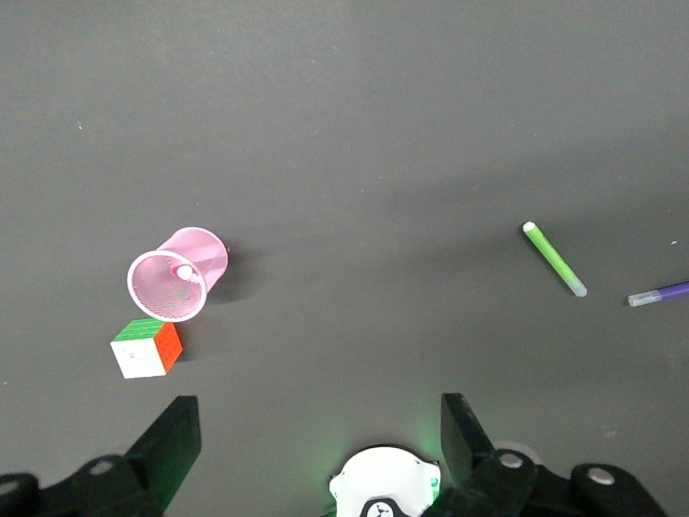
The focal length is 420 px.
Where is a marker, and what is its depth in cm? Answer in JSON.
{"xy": [534, 234], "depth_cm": 51.7}
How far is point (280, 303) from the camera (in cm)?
58.3
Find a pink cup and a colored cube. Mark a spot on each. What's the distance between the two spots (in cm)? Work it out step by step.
Pink cup: pixel (170, 279), depth ≈ 53.1 cm
Colored cube: pixel (146, 349), depth ≈ 55.2 cm
Gap across the image ≈ 10.3 cm
Depth gap = 55.2 - 53.1 = 2.1 cm
Total distance = sqrt(gap across the image^2 + depth gap^2) = sqrt(10.3^2 + 2.1^2) = 10.5 cm
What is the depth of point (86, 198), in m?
0.535
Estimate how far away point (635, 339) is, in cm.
58.1
